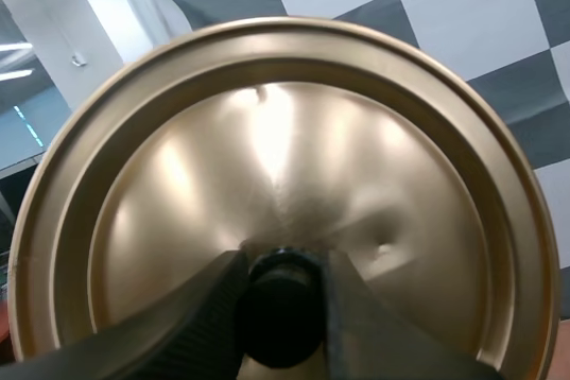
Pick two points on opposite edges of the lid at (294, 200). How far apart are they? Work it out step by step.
Physical span ≈ 17.9 cm
Edges: (35, 174), (551, 227)
Apparent span = √((551 - 35)² + (227 - 174)²) = 519 px
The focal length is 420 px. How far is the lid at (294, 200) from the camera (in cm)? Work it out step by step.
Depth = focal length × physical span / apparent span = 420 × 17.9 / 519 = 14.5 cm
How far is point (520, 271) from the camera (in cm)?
14.3
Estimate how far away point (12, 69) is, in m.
4.209
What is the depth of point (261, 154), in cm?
14.8
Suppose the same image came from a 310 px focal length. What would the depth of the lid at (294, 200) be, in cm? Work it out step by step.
Depth = focal length × physical span / apparent span = 310 × 17.9 / 519 = 10.7 cm
